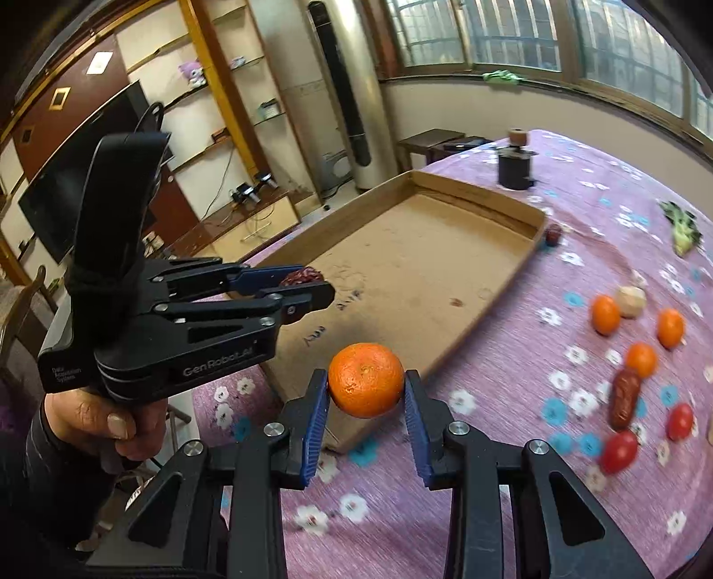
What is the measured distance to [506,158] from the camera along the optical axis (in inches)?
12.60

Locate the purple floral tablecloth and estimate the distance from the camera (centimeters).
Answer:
[416,519], 13.3 centimeters

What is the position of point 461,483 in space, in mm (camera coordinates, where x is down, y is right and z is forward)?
(43, 24, 54)

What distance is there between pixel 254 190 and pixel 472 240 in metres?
1.71

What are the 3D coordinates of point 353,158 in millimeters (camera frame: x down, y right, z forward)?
(-1111, -79, 1842)

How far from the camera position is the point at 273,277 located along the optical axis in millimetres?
184

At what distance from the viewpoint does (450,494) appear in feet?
0.46

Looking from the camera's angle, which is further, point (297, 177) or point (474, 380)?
point (297, 177)

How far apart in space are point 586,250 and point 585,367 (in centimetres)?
16.0

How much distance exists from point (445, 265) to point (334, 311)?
0.393 feet

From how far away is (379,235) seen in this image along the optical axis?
1.061ft

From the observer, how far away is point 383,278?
0.27 m

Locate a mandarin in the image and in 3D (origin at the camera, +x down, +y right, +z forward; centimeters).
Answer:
(366, 379), at (2.8, 0.1, 10.4)

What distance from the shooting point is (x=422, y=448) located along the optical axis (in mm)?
74

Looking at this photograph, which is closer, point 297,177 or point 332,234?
point 332,234

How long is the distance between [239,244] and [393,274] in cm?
162.7

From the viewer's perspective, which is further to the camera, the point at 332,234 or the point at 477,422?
the point at 332,234

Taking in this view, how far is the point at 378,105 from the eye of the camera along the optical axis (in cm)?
151.3

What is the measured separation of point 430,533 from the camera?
12.4 cm
